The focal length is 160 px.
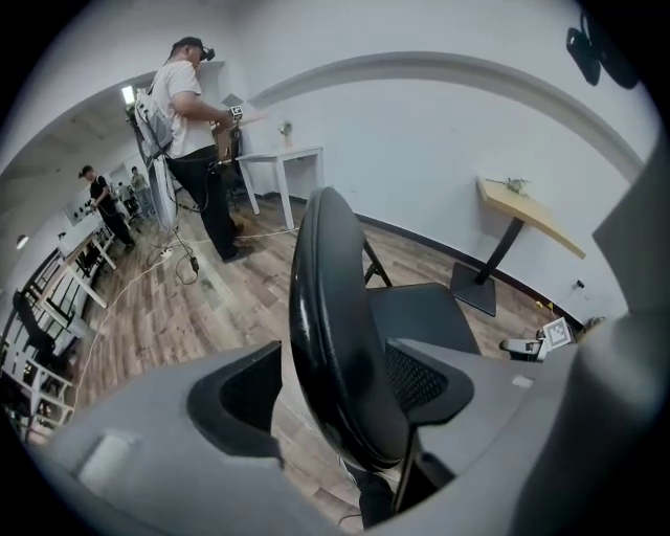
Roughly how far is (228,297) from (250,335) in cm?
39.3

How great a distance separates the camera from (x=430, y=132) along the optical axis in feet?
2.759

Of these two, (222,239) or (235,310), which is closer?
(235,310)

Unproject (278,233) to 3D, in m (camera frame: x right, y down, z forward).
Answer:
(-0.589, -0.333, 1.638)

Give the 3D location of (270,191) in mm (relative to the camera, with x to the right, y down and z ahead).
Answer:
(-1069, -1255, 2441)

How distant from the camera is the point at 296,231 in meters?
1.655

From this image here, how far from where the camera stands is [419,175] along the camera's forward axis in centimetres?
109.3

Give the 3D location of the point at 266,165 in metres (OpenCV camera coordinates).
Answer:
(-1.067, -1.575, 2.165)

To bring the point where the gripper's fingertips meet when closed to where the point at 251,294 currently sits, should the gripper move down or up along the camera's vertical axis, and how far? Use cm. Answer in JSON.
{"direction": "down", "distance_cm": 16.9}

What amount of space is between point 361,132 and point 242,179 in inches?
76.10

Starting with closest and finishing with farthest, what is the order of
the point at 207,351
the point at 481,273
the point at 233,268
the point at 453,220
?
1. the point at 207,351
2. the point at 481,273
3. the point at 453,220
4. the point at 233,268

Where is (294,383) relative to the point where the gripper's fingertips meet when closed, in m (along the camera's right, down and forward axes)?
(-0.208, 0.559, 0.578)

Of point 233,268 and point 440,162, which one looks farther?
point 233,268

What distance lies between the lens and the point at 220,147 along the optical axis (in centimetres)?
251.8

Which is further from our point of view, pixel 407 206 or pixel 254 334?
pixel 407 206

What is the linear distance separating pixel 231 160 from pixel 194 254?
149.8cm

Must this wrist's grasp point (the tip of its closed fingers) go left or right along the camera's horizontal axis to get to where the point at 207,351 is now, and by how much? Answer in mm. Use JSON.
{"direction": "left", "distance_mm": 802}

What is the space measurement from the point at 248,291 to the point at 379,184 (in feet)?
4.789

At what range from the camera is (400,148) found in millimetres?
1050

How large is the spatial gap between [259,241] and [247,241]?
0.462 feet

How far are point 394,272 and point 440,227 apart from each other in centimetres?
61.4

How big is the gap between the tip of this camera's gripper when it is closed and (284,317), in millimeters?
954

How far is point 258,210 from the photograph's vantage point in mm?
2003

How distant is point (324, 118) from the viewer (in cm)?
123.9

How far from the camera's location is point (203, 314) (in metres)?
0.949

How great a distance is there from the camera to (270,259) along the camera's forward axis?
1355mm

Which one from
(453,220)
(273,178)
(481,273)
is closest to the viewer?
(481,273)
